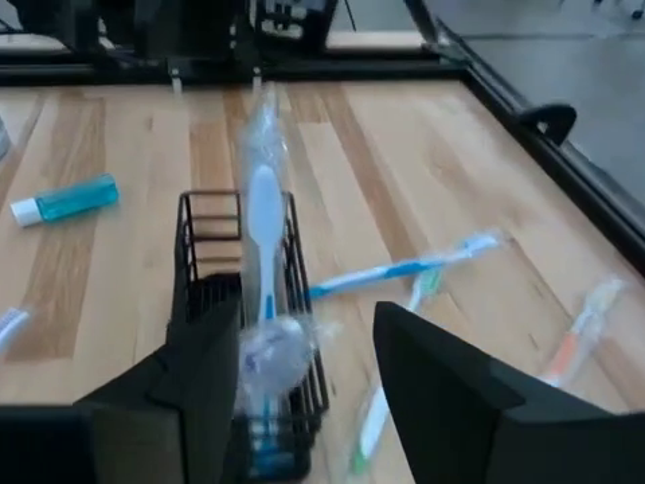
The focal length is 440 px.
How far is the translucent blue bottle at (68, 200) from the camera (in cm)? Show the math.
True size ~ 8.8 cm
Opposite edges: (15, 217), (114, 187)
Apparent size = sqrt((114 - 15)**2 + (217 - 187)**2) = 103 px
Distance from the camera = focal length * true size / apparent size = 440 * 8.8 / 103 = 37.6 cm
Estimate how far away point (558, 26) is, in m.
3.265
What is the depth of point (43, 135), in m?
0.491
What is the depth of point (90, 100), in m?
0.547
